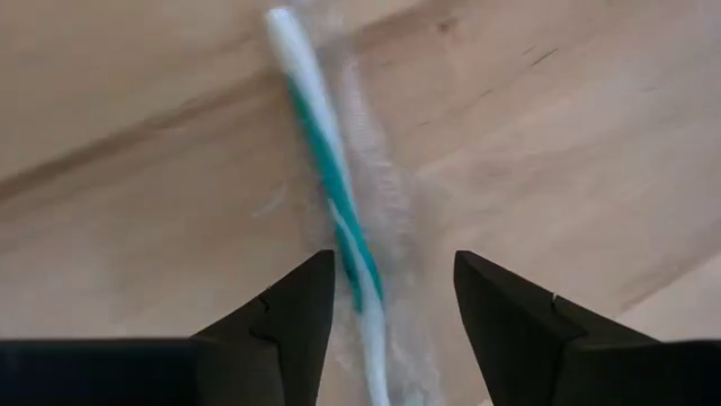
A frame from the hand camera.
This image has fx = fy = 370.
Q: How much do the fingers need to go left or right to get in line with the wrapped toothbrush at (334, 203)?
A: Left by 19 millimetres.
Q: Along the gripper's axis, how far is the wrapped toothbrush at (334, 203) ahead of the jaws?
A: 8 millimetres.
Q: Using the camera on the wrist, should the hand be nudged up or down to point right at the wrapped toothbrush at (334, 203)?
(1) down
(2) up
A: 2
